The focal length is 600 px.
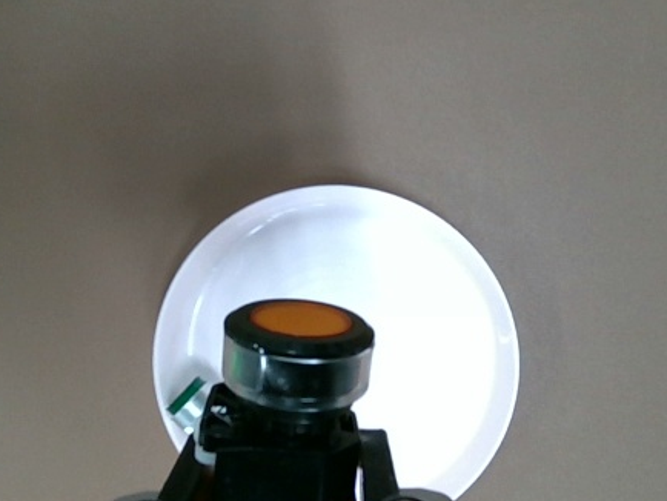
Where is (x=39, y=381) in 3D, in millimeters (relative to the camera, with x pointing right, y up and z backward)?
(-161, -72, -321)

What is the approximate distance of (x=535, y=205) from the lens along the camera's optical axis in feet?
0.998

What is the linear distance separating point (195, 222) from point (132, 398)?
0.337 feet

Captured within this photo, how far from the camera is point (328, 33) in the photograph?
298 mm

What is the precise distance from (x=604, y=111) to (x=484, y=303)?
11.4 centimetres

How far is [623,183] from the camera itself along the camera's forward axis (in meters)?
0.302

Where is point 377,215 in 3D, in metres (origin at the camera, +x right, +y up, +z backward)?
(0.022, 0.017, -0.299)

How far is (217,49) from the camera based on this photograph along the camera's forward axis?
0.986 ft

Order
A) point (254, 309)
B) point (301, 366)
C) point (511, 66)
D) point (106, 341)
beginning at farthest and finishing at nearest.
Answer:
1. point (106, 341)
2. point (511, 66)
3. point (254, 309)
4. point (301, 366)

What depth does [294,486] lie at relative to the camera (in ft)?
0.422

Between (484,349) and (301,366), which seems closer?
(301,366)

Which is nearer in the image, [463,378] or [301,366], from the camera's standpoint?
[301,366]

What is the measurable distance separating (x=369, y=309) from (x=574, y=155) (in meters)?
0.130

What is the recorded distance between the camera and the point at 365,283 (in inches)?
12.11

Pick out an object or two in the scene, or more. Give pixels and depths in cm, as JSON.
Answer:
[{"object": "plate", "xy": [446, 320], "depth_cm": 30.8}, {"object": "switch", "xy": [185, 397], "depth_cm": 29.6}]

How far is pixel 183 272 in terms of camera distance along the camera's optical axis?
0.972 feet

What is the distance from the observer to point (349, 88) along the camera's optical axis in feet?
0.987

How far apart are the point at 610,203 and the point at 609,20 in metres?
0.091
